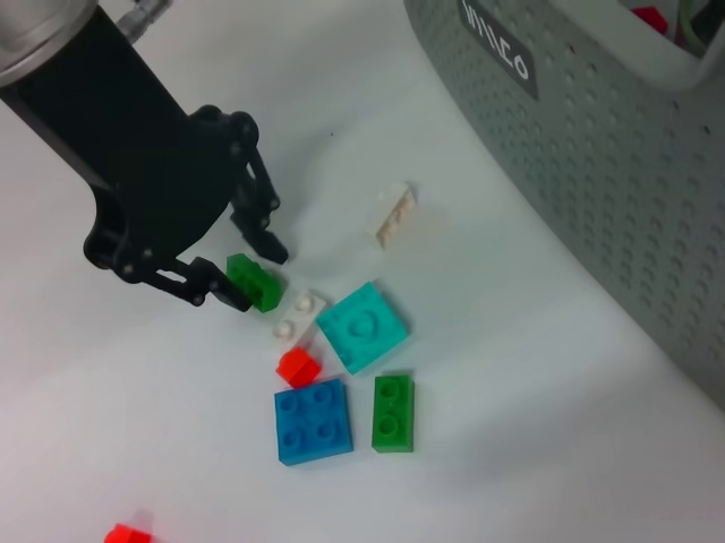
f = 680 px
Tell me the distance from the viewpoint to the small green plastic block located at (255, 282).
roughly 0.336 metres

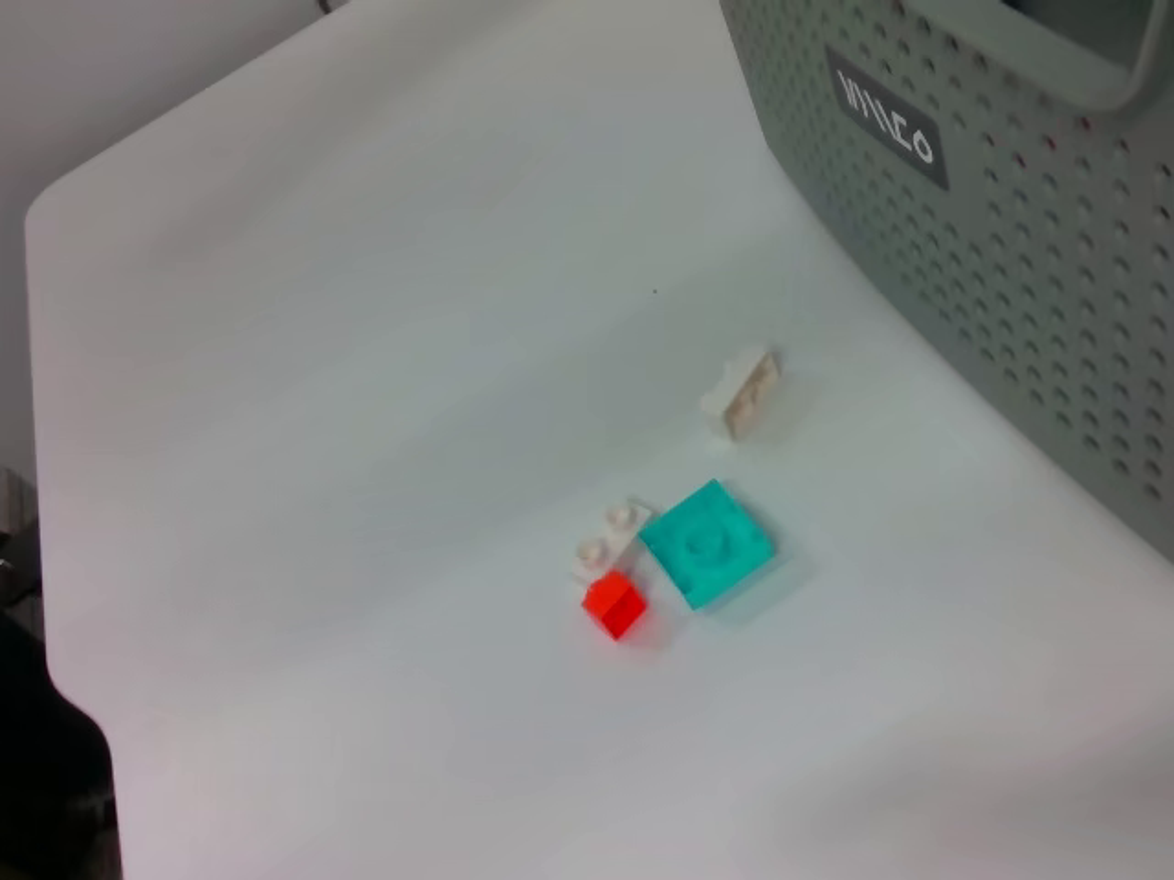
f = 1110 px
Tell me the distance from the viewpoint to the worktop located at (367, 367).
roughly 0.479 metres

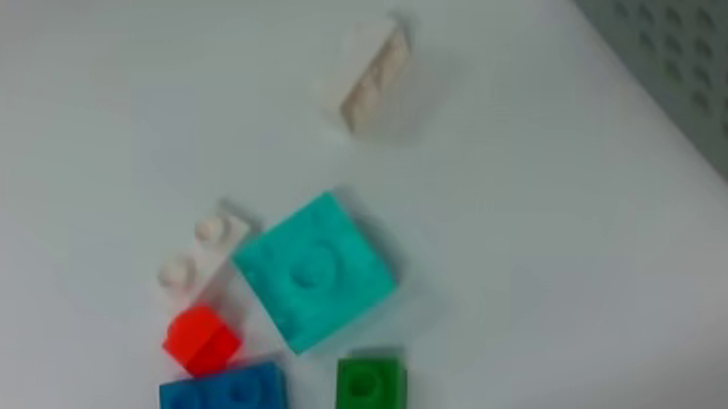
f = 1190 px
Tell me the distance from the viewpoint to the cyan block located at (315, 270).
roughly 0.308 metres

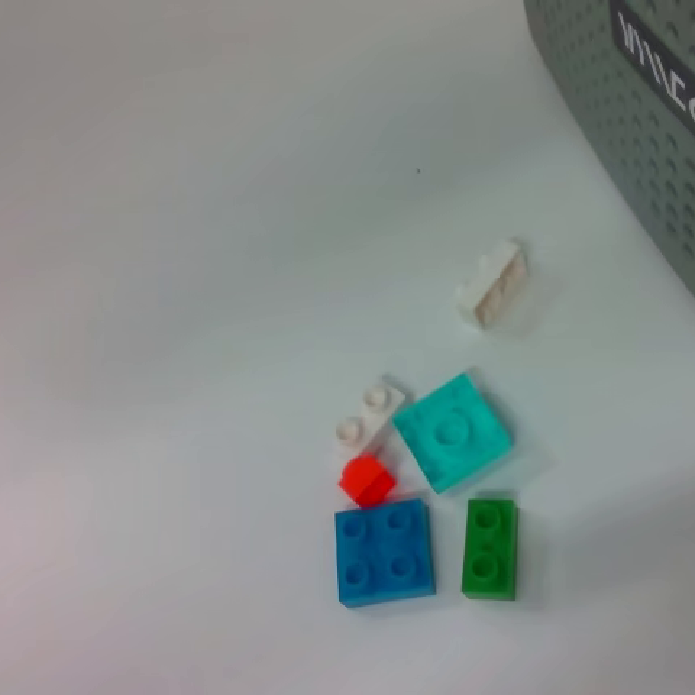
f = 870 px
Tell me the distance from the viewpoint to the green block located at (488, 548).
roughly 0.285 metres

